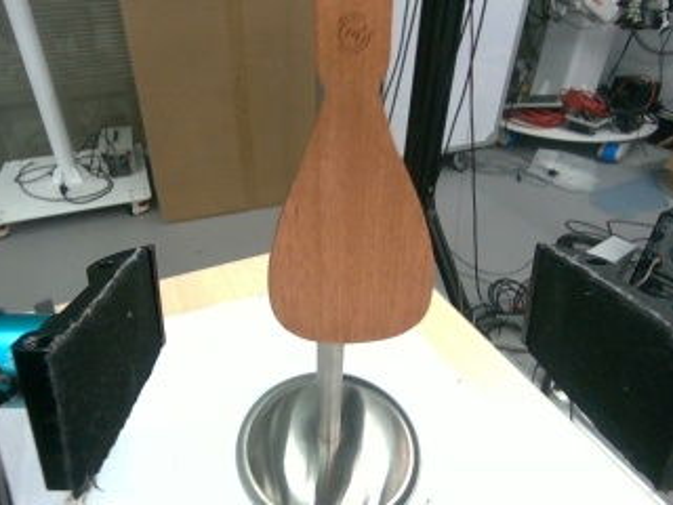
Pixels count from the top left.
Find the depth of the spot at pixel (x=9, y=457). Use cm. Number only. 34.6
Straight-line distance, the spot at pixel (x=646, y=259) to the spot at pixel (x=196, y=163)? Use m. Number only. 1.568
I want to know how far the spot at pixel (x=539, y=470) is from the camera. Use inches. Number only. 14.1
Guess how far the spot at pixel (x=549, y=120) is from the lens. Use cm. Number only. 260.0
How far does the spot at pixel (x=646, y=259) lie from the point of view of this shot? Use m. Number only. 1.421
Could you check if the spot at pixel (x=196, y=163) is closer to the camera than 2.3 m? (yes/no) yes
